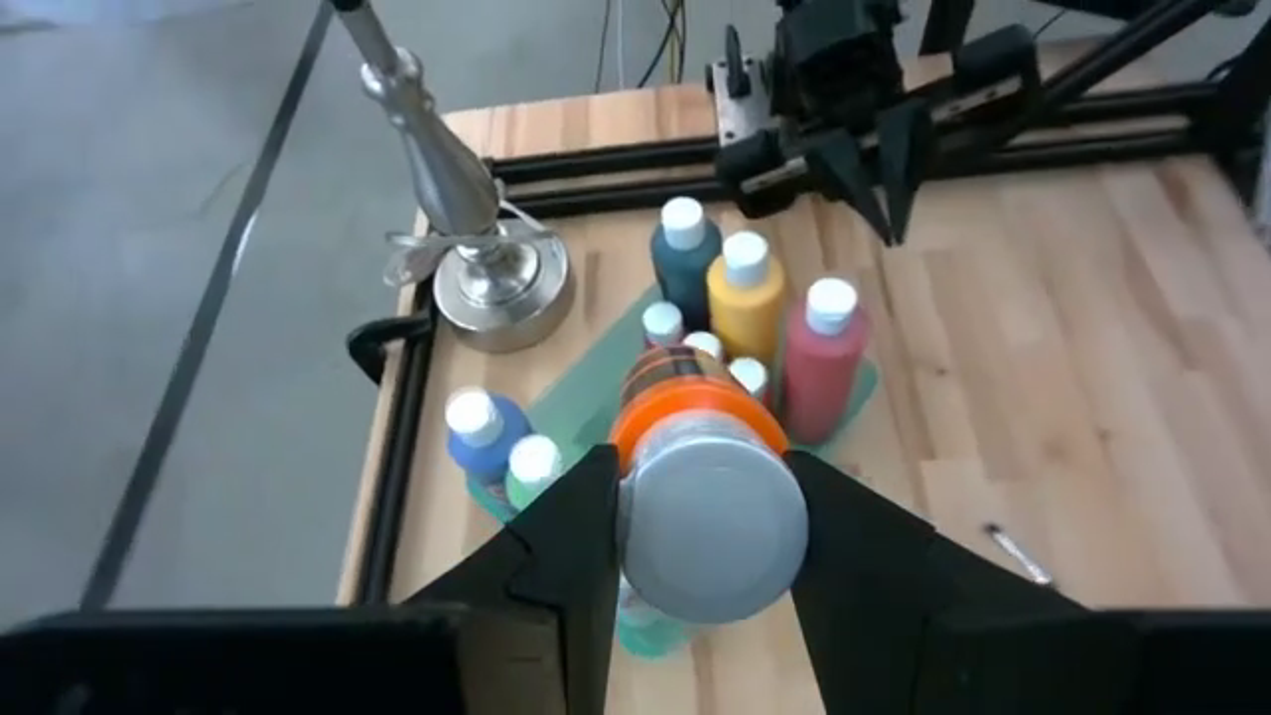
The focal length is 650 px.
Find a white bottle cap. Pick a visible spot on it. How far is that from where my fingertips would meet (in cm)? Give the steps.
Where the fingertips would meet: at (700, 476), depth: about 11.0 cm
White bottle cap: at (682, 211), depth: about 42.1 cm
Forward = object depth - fingertip depth = 42.1 - 11.0 = 31.1 cm
Right of the fingertips: about 1.7 cm
Down from the fingertips: about -11.9 cm
Straight-line distance = sqrt(forward^2 + right^2 + down^2) = sqrt(31.1^2 + 1.7^2 + (-11.9)^2) = 33.3 cm
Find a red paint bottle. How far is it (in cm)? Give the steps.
Pixel: (827, 326)
Opposite edges: (785, 358), (858, 364)
Size in the image = sqrt((858 - 785)^2 + (364 - 358)^2) = 73 px
True size: about 4.5 cm
Distance = focal length * true size / size in the image = 650 * 4.5 / 73 = 40.1 cm
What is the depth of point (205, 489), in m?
1.521
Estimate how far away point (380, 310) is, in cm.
171.1
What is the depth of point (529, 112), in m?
0.738
